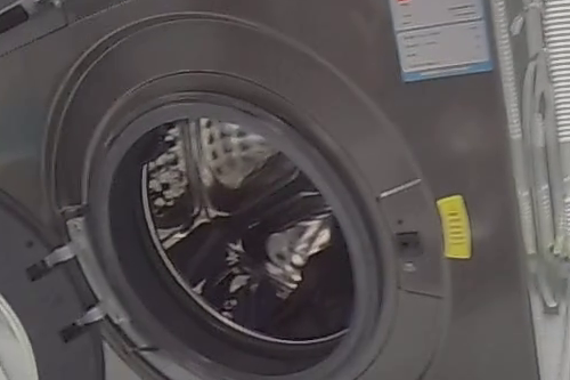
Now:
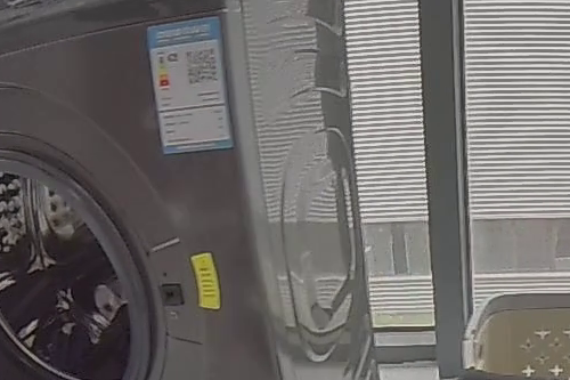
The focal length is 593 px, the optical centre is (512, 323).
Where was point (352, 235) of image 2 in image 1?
[553, 161]
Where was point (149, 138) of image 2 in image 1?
[385, 64]
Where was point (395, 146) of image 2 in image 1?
[567, 67]
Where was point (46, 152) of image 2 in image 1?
[244, 90]
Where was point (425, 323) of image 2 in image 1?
out of view
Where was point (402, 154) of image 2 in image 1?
out of view
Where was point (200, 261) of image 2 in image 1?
[447, 205]
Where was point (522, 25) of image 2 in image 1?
out of view
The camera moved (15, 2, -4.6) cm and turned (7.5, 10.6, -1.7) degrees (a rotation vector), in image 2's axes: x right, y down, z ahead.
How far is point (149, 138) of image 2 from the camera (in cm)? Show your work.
In image 1: (385, 64)
Lens distortion: too large to triangulate
Depth ≈ 45.6 cm
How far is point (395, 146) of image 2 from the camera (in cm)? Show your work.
In image 1: (567, 67)
Lens distortion: too large to triangulate
Depth ≈ 116.1 cm
